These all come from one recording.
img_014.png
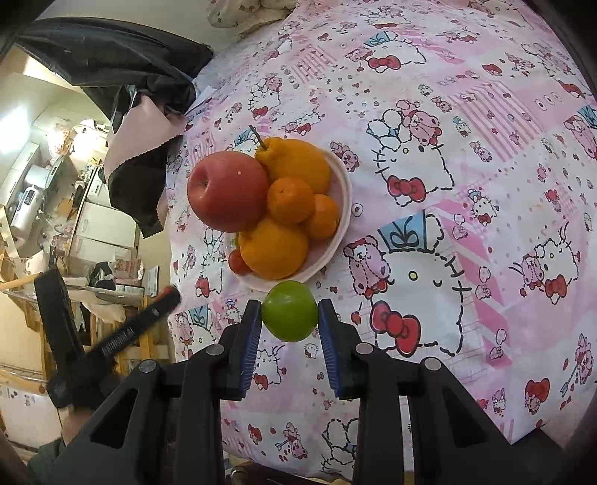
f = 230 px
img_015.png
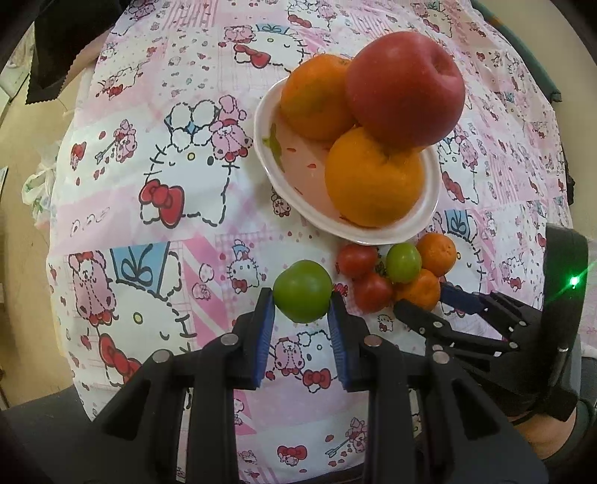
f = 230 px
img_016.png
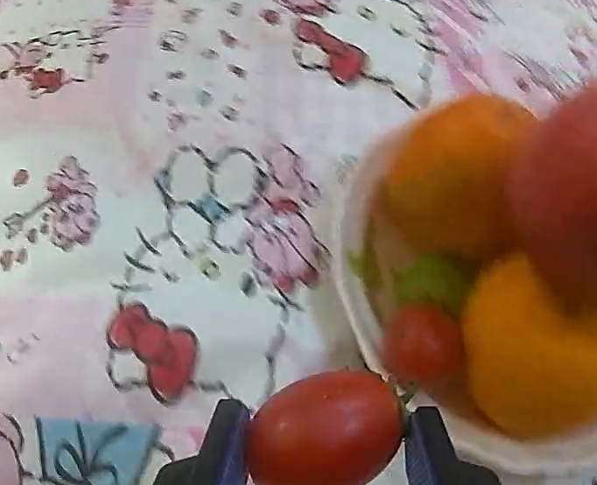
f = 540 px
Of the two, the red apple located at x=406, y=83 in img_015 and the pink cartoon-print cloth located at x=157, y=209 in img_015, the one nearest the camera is the red apple.
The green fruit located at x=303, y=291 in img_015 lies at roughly eleven centimetres from the camera.
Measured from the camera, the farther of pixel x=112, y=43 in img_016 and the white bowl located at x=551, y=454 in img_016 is pixel x=112, y=43 in img_016.
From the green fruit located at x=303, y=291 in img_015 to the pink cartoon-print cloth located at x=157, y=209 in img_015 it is thirteen centimetres.
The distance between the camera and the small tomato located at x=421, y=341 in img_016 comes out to twenty centimetres.
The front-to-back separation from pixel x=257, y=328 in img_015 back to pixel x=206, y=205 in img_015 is eight centimetres.
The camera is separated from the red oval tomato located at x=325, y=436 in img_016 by eleven centimetres.
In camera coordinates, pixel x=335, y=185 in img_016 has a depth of twenty-eight centimetres.
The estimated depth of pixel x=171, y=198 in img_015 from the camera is fifteen centimetres.
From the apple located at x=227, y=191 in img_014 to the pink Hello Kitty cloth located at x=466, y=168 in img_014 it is twenty-three centimetres.
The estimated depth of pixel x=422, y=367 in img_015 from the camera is six centimetres.
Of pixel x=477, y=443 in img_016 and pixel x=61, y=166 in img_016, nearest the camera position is pixel x=477, y=443 in img_016.
